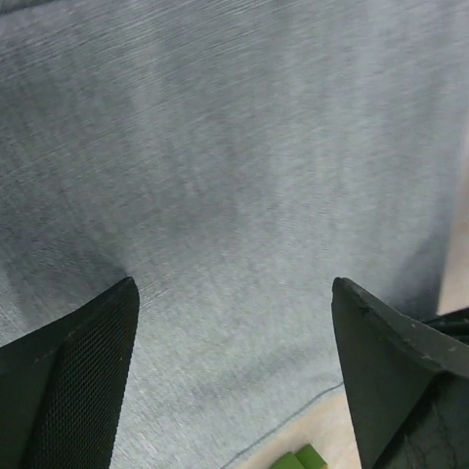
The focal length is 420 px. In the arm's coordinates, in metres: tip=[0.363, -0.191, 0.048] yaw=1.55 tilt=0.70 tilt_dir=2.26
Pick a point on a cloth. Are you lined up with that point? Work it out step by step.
Cloth: pixel (203, 147)
Spot straight below the gripper: (201, 260)
Offset right in the picture: about 0.001 m
Offset up in the picture: about 0.046 m
Picture right, in the arm's axes = (cos(yaw), sin(yaw)) = (cos(1.55), sin(1.55)) = (0.021, 1.000)
Picture up, in the arm's axes = (-sin(yaw), cos(yaw)) = (-1.000, 0.021)
Move = offset right * picture right + offset up * picture up = 0.001 * (0.021, 1.000) + 0.046 * (-1.000, 0.021) = (-0.046, 0.002) m
Target = tip + move = (0.363, -0.191) + (-0.046, 0.002) = (0.317, -0.189) m
Length of the move = sqrt((-0.046)^2 + 0.002^2) = 0.046 m
Lined up (within 0.02 m)? 0.046 >= 0.02, so no
